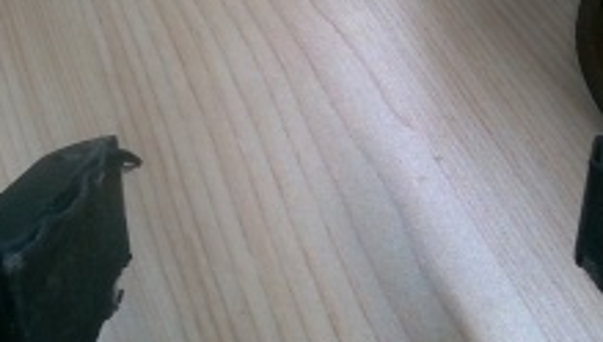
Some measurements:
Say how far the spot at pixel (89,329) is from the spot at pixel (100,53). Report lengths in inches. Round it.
I get 5 inches.
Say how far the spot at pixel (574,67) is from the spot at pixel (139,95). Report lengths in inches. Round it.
I get 5 inches.
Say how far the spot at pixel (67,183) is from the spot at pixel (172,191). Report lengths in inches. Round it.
I get 4 inches.
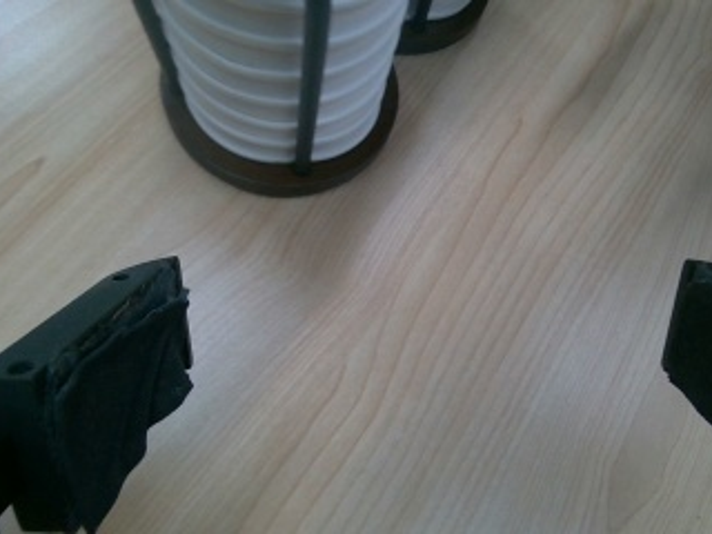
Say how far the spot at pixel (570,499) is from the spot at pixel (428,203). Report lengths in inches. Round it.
I get 6 inches.
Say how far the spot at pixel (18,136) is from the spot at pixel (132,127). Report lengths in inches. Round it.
I get 2 inches.
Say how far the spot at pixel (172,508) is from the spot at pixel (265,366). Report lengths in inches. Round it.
I get 2 inches.
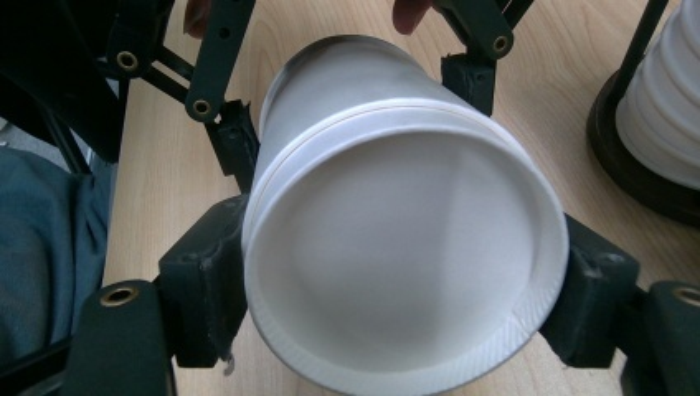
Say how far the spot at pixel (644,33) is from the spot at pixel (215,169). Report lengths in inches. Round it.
I get 10 inches.
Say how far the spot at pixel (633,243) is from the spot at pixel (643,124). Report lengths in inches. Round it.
I get 2 inches.
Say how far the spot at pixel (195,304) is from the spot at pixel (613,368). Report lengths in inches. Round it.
I get 7 inches.
